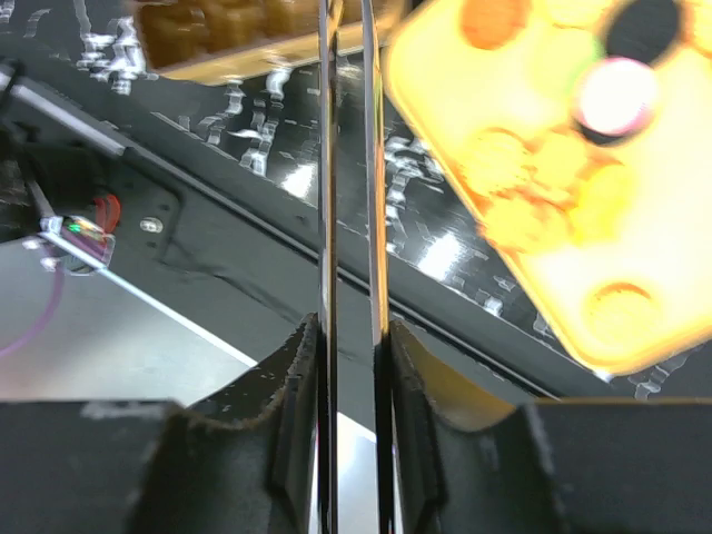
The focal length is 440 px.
Once the photo is flipped left to right, which side of the frame holds the orange cookie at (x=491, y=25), left or right?
Answer: left
Would you be wrong to say the orange cookie is in neither the centre nor the right of the picture?
Answer: yes
